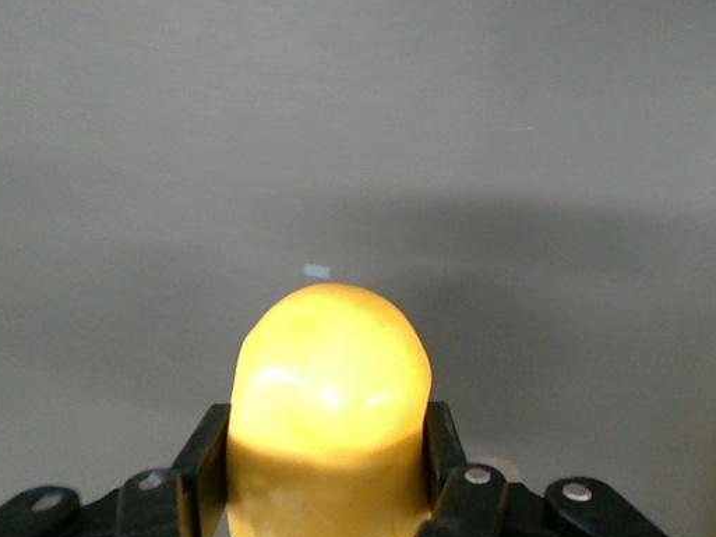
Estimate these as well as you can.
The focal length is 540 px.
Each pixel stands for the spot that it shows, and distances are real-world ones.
How far is it from the spot at pixel (x=233, y=296) over to the spot at pixel (x=310, y=406)? Reply in plain English. Approximately 163 millimeters.
nearer the camera? the spot at pixel (x=310, y=406) or the spot at pixel (x=246, y=274)
Reply in plain English. The spot at pixel (x=310, y=406) is closest.
Which is the more faraway one, the spot at pixel (x=193, y=536) or the spot at pixel (x=233, y=296)? Reply in plain English. It's the spot at pixel (x=233, y=296).
How far back from the lens is the spot at pixel (x=652, y=427)? Reply in plain English. Its depth is about 298 millimeters.
Find the distance between the spot at pixel (x=652, y=427) and the spot at pixel (x=246, y=274). Reply in plain English. Around 237 millimeters.
is the spot at pixel (x=469, y=71) more distant from the lens than the spot at pixel (x=348, y=472) yes
